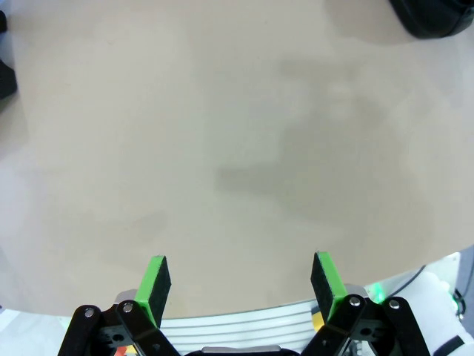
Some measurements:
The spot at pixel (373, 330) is 208 mm above the floor.
